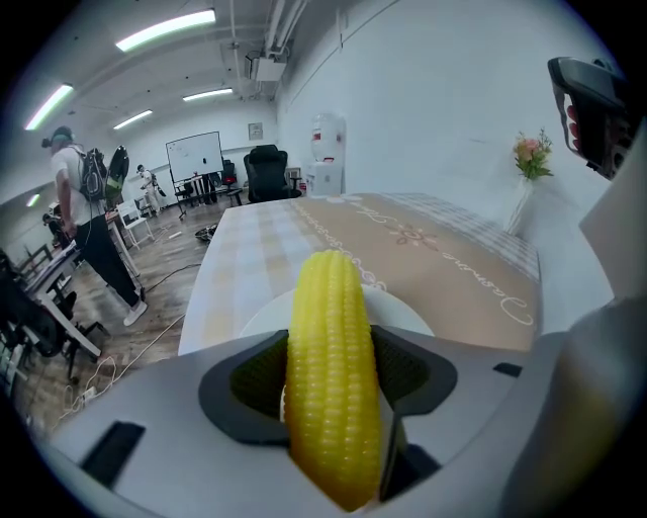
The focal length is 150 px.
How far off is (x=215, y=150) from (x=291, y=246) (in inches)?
161.09

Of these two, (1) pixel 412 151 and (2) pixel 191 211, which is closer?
(1) pixel 412 151

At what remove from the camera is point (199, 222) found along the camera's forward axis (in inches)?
102.65

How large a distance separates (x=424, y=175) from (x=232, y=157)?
5470 millimetres

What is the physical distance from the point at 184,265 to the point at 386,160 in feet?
7.66

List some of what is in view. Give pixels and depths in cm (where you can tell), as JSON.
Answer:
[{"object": "plate", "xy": [409, 315], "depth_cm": 12.4}, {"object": "corn cob", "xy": [331, 355]}]

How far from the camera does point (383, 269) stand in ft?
0.64

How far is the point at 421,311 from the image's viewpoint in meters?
0.14

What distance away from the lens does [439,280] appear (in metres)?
0.17

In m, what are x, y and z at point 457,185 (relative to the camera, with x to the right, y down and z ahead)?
(0.643, -0.350, 0.564)

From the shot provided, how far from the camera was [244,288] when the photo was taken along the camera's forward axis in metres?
0.16

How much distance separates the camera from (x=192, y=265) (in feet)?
4.83

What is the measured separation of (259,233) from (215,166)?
3.97 metres

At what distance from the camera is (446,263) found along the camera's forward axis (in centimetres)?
20.6

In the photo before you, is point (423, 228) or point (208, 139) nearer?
point (423, 228)

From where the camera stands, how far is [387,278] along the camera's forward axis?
180 mm

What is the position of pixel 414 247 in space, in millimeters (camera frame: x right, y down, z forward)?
(158, -18, 245)

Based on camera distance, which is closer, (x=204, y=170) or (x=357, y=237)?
(x=357, y=237)
